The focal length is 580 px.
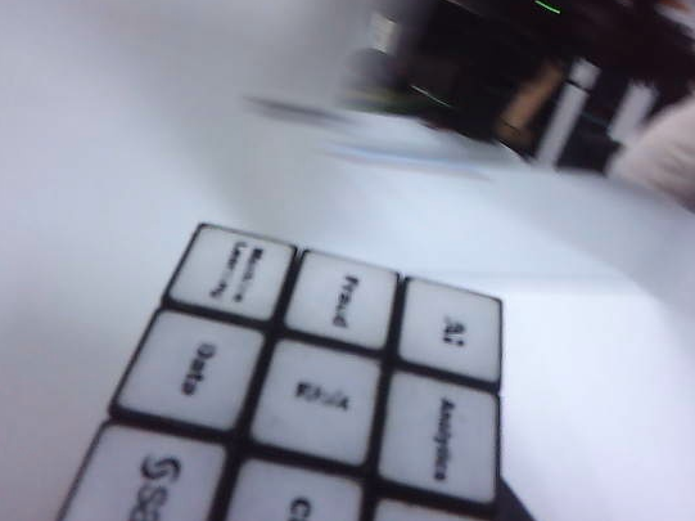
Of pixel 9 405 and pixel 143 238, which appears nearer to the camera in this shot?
pixel 9 405

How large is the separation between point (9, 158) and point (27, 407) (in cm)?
9.5

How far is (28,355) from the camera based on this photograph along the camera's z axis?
158mm

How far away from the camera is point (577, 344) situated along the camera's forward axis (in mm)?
250

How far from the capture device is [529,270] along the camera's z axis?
0.899ft

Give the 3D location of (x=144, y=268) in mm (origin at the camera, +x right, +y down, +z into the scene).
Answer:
(-66, 2, 192)

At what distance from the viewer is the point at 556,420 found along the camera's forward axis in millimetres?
214

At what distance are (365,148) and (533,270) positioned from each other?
0.102 metres

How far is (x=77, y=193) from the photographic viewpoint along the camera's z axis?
20.2cm

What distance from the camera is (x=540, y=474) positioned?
19.5 centimetres

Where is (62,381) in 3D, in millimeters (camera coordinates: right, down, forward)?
(-75, 32, 157)

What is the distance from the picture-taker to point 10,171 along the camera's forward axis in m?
0.198

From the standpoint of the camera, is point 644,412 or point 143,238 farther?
point 644,412

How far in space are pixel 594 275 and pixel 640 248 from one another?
60 millimetres

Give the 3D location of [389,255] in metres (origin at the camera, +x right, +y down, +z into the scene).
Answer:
(0.018, -0.002, 0.243)

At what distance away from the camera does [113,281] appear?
0.184 meters

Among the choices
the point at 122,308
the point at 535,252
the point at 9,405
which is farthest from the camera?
the point at 535,252

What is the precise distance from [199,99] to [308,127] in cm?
5.3

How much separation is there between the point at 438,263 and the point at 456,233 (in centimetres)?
2.8

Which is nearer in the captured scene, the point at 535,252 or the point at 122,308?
the point at 122,308

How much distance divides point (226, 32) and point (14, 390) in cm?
23.2

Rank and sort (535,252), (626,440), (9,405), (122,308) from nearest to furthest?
(9,405) < (122,308) < (626,440) < (535,252)

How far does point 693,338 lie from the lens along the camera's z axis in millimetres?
287
